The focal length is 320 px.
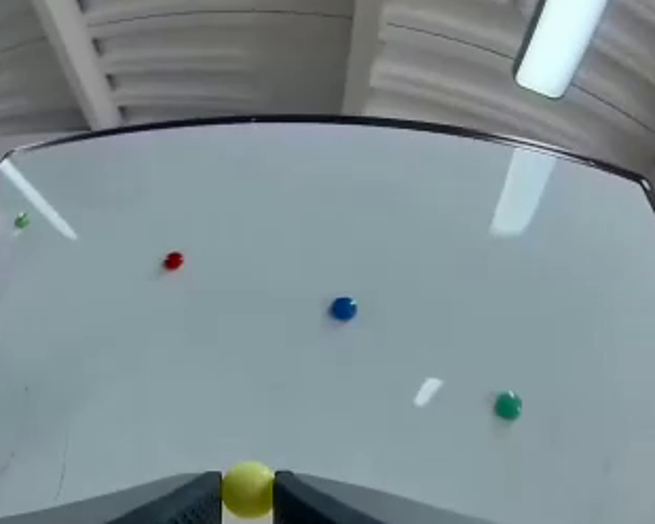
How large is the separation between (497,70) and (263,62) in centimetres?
113.2

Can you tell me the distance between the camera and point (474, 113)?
5.281ft

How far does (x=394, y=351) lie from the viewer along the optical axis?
0.237m

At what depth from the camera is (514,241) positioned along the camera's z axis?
30.4cm

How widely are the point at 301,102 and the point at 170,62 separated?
2.535 feet

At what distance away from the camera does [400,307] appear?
0.260 meters

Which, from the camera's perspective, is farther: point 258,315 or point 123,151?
point 123,151

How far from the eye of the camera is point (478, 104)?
157.1 cm

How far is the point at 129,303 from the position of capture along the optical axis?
259 millimetres

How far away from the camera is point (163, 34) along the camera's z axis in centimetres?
141.2

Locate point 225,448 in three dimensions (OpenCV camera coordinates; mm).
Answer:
(-67, 130, 189)

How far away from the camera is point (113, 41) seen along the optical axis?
1.411 meters

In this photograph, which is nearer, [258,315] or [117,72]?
[258,315]

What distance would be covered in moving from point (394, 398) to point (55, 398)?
0.940ft

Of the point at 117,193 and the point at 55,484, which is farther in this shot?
the point at 117,193

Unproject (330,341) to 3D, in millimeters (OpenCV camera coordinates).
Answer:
(4, 60, 241)

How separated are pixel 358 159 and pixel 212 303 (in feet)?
0.772

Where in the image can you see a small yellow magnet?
(248, 491)
